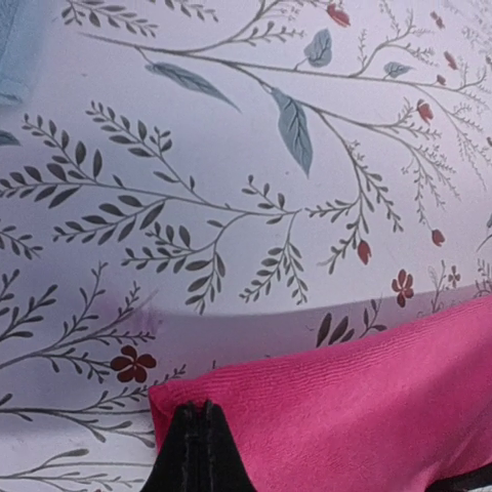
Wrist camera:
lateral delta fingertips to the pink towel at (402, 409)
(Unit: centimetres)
9.2 centimetres right.
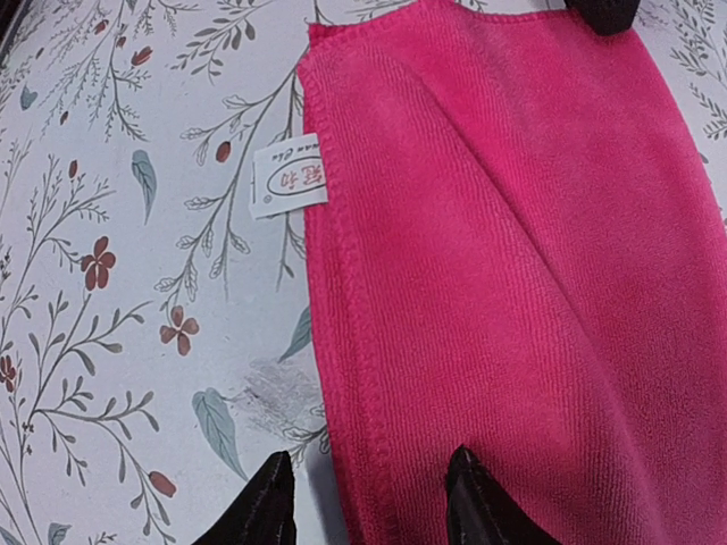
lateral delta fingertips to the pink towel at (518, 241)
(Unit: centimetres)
3.9 centimetres right.
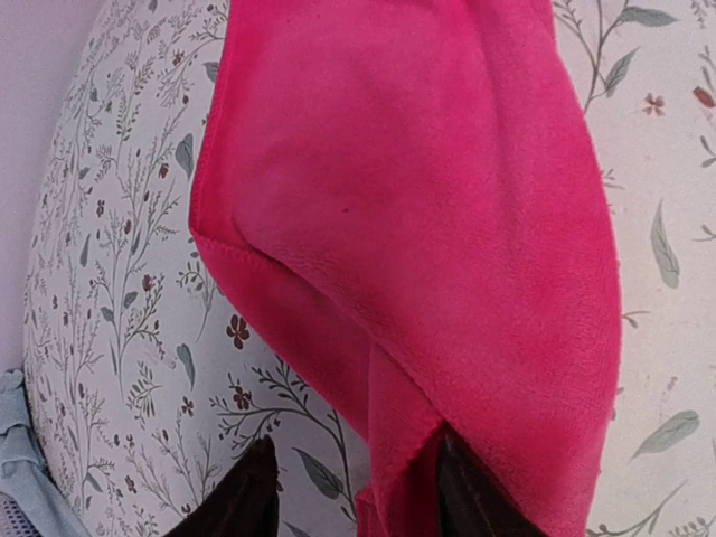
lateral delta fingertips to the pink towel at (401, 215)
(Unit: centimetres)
1.7 centimetres right.
